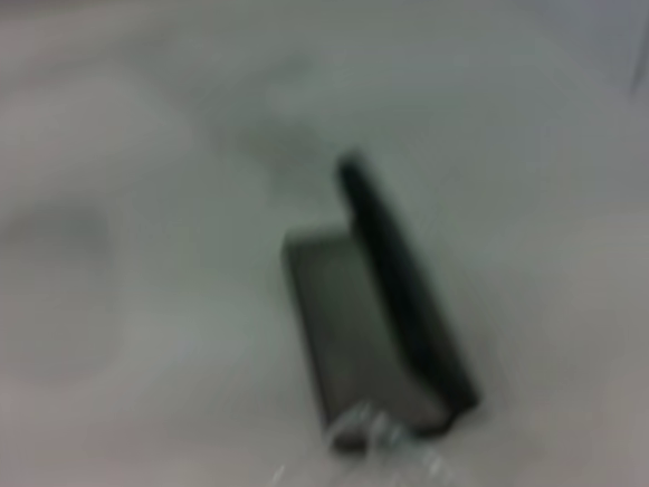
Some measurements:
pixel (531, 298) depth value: 17.3 inches
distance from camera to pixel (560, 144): 21.3 inches
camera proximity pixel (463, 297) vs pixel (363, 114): pixel (463, 297)
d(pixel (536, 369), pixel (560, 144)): 8.5 inches
